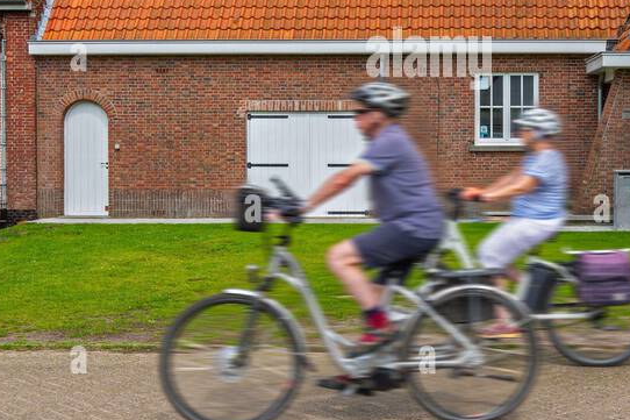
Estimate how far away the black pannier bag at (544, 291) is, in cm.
707.8
